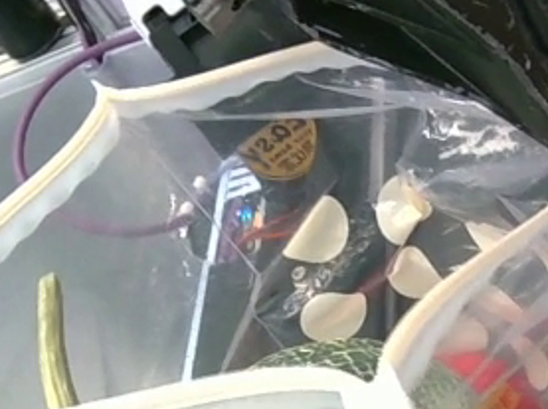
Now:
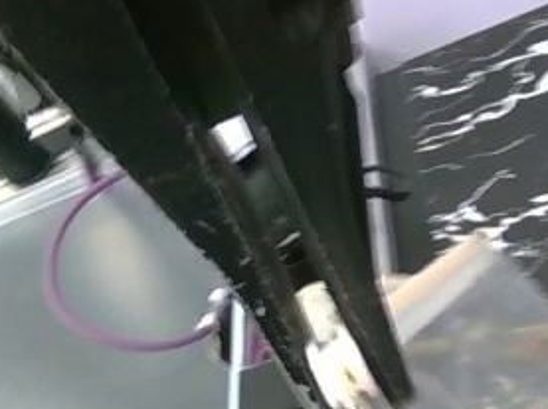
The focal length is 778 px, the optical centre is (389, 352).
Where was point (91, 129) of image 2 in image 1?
moved
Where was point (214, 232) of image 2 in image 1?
moved
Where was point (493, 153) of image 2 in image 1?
hidden
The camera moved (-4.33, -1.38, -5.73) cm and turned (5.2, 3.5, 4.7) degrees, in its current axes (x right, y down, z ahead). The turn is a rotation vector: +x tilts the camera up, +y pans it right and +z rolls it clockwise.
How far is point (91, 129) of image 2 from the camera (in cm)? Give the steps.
In image 1: it moved, so can't triangulate
Depth: about 12.0 cm
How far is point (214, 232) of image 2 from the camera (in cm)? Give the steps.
In image 1: it moved, so can't triangulate
Depth: about 13.5 cm
